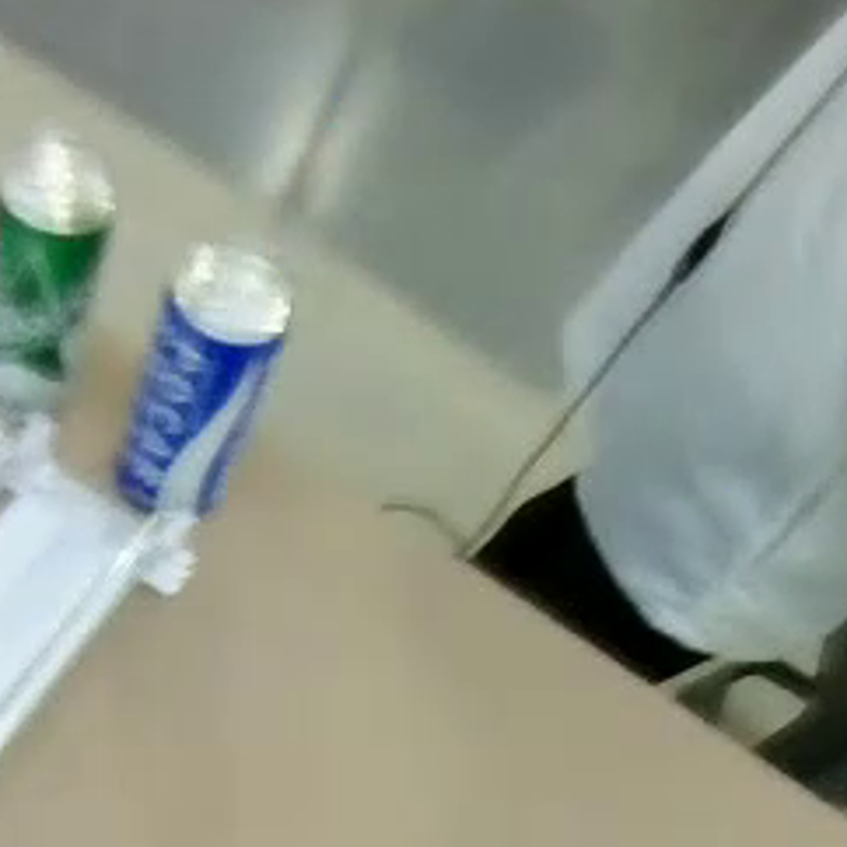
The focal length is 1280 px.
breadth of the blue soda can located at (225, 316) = 1.9 in
